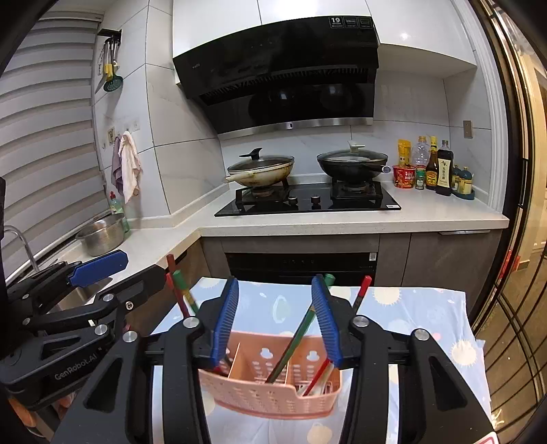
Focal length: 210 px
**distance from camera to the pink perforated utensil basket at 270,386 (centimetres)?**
16.1 centimetres

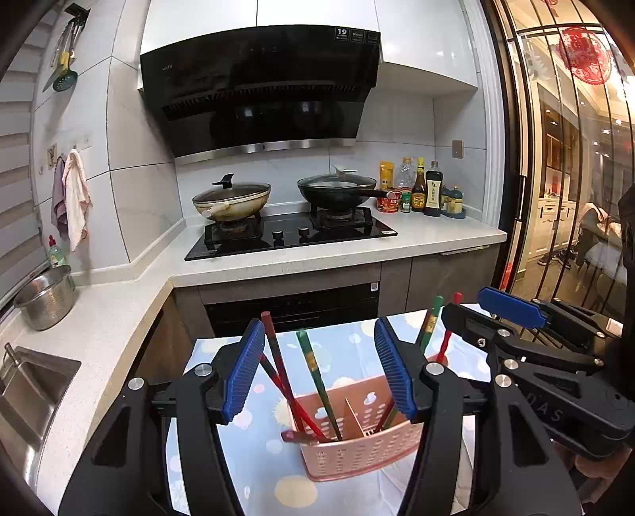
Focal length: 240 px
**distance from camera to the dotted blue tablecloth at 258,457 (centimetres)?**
25.1 centimetres

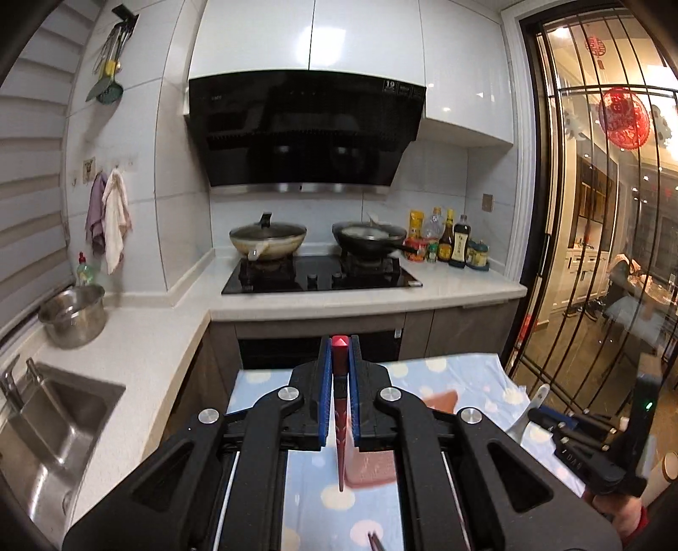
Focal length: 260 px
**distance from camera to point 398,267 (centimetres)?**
109.1 centimetres

